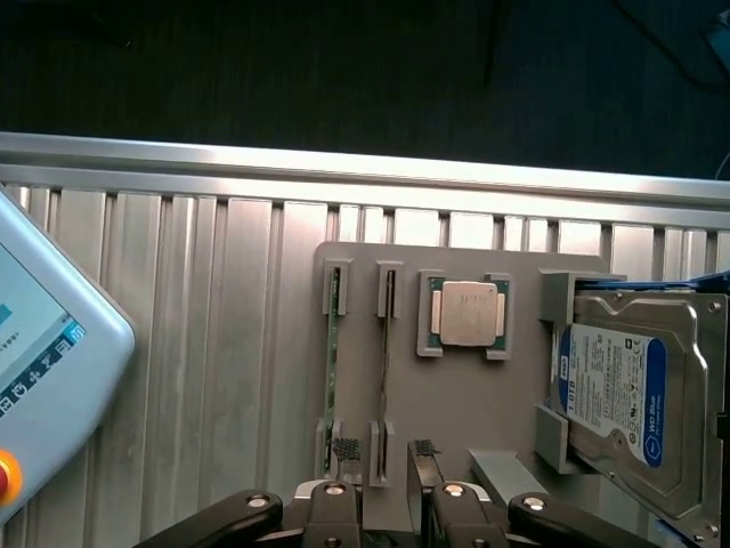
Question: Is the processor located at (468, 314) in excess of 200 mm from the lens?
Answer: Yes.

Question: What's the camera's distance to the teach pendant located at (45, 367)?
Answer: About 278 mm.

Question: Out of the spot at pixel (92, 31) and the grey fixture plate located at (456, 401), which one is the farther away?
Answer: The spot at pixel (92, 31).

